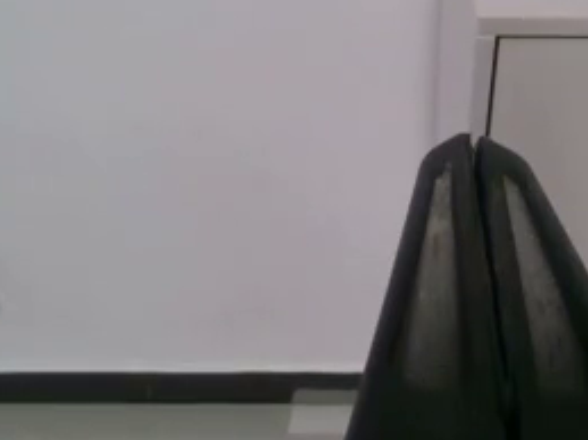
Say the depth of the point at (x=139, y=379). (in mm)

1098 mm.

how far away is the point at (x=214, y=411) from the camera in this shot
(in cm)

111.9 cm.

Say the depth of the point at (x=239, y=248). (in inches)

35.9 in.

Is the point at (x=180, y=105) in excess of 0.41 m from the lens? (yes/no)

Yes.

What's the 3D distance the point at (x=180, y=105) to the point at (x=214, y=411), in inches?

20.6 in.

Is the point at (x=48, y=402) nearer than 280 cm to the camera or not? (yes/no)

Yes.

